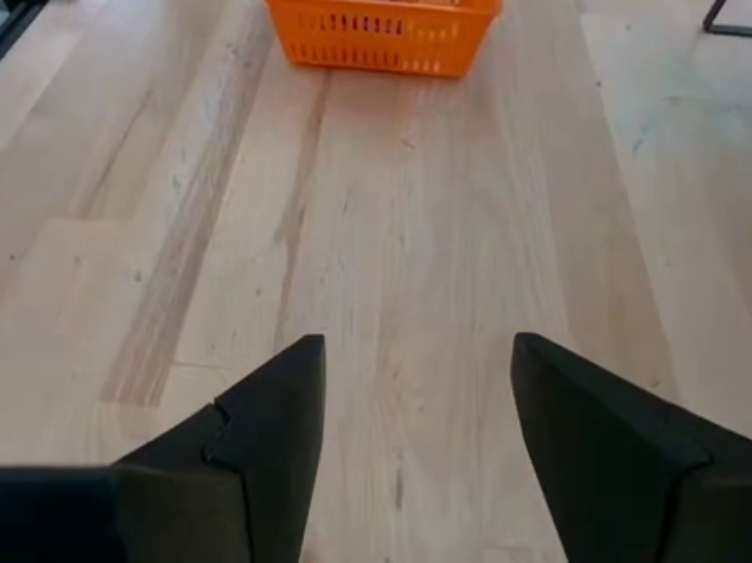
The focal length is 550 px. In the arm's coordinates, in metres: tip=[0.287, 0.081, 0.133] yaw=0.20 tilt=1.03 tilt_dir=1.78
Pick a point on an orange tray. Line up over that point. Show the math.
Orange tray: pixel (413, 32)
Where the gripper would land: (396, 522)
Error right in the image ≈ 0.017 m
Error up in the image ≈ 0.278 m
Image right, in the arm's axes = (cos(yaw), sin(yaw)) = (cos(0.20), sin(0.20)) = (0.980, 0.199)
Image up, in the arm's axes = (-sin(yaw), cos(yaw)) = (-0.199, 0.980)
Move = error right × image right + error up × image up = 0.017 × (0.980, 0.199) + 0.278 × (-0.199, 0.980) = (-0.039, 0.276) m
New position = tip + move = (0.287, 0.081) + (-0.039, 0.276) = (0.248, 0.357) m
Length of the move = √((-0.039)² + 0.276²) = 0.279 m
Lined up before the move (within 0.02 m)? 0.279 ≥ 0.02, so no
